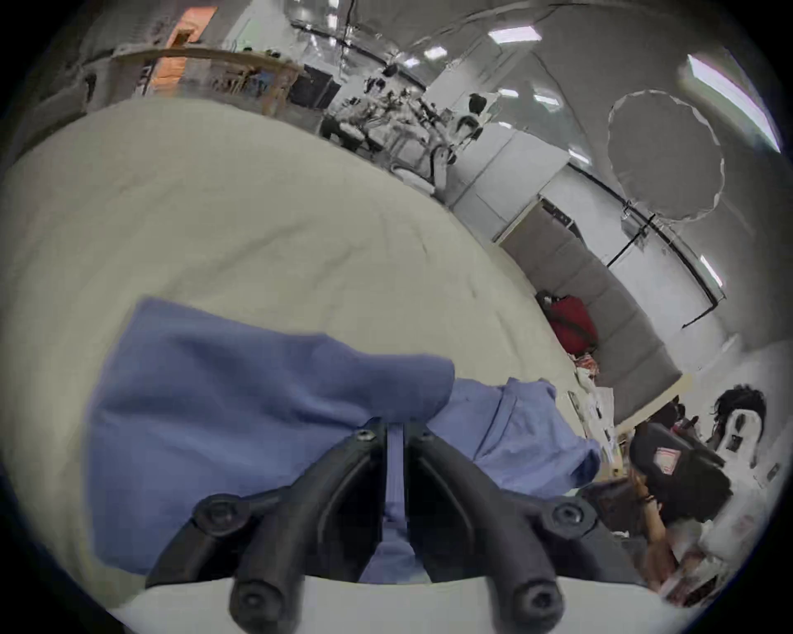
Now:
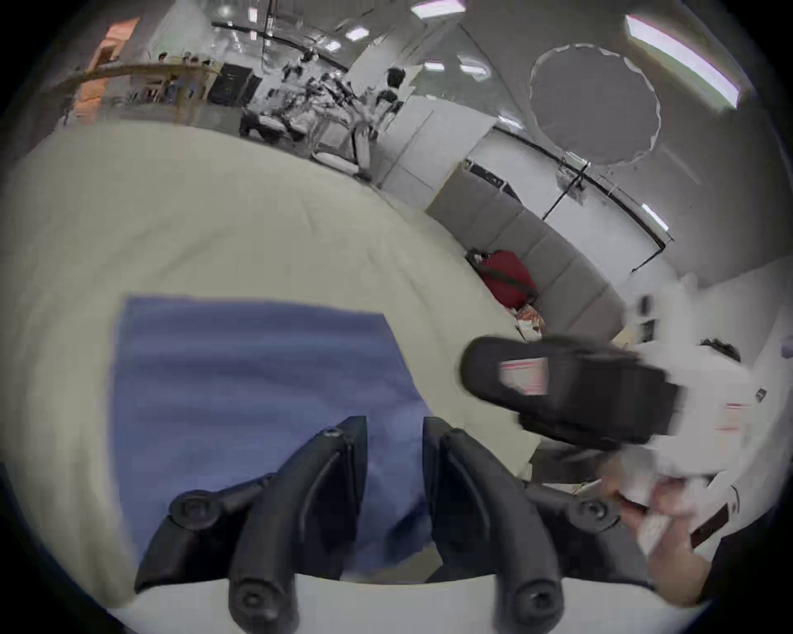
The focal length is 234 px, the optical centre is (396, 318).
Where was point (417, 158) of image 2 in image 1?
[490, 186]
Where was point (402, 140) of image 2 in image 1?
[477, 166]
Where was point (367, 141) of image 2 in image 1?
[445, 163]
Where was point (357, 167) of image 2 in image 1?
[433, 188]
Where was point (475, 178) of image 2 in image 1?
[547, 215]
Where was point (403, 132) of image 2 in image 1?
[479, 158]
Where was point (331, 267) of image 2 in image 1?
[447, 297]
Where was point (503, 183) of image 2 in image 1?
[570, 222]
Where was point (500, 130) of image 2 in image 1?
[570, 165]
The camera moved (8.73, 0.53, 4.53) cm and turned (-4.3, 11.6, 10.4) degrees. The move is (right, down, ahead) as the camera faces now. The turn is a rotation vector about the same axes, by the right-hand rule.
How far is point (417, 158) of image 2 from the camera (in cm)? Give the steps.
In image 1: (490, 186)
Lens distortion: too large to triangulate
Depth by eye ≈ 264.0 cm
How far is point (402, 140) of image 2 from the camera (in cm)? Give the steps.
In image 1: (477, 166)
Lens distortion: too large to triangulate
Depth by eye ≈ 277.8 cm
